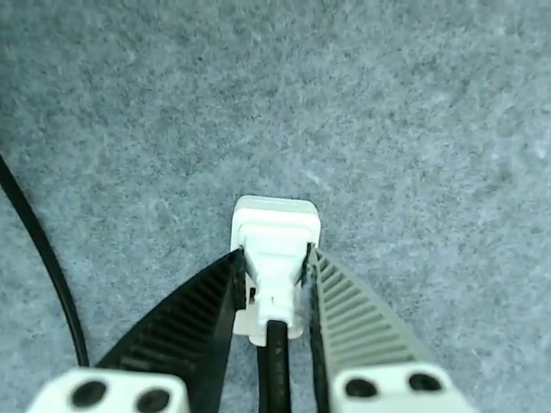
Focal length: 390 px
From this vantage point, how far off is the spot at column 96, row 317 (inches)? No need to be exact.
about 6 in
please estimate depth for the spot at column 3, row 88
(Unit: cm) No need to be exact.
about 11 cm
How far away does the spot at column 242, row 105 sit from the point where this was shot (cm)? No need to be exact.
about 11 cm
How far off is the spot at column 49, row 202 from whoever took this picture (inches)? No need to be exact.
about 5 in
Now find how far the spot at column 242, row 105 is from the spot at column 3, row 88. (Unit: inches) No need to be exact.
about 3 in
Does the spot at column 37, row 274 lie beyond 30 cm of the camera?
no
